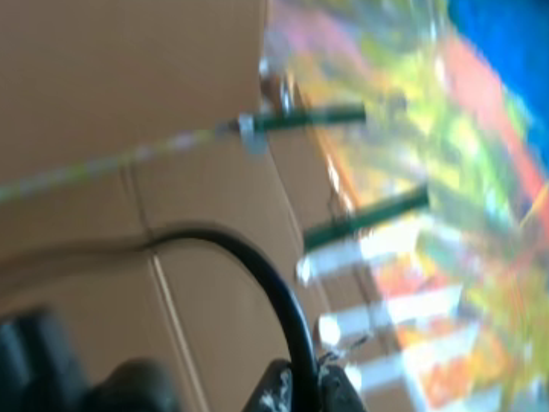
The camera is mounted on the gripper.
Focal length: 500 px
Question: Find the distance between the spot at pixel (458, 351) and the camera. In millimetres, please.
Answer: 1012 mm

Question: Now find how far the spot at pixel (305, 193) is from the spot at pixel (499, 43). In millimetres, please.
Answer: 597 mm

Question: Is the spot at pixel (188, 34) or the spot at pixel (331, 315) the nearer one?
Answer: the spot at pixel (188, 34)

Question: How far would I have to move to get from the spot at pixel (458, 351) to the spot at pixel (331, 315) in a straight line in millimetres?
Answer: 280 mm

